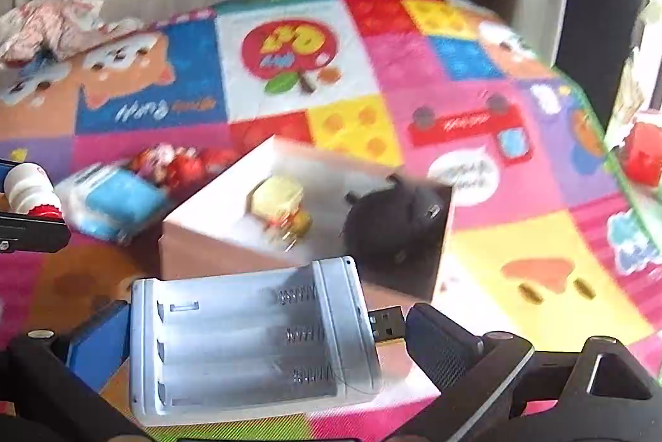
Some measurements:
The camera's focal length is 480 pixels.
width of the dark round gadget? No need to be exact.
roughly 9 cm
what is distance of the dark round gadget to the camera
No need to be exact.
It's about 39 cm away.
Identify the one closer to the camera: the yellow toy or the white battery charger.
The white battery charger is closest.
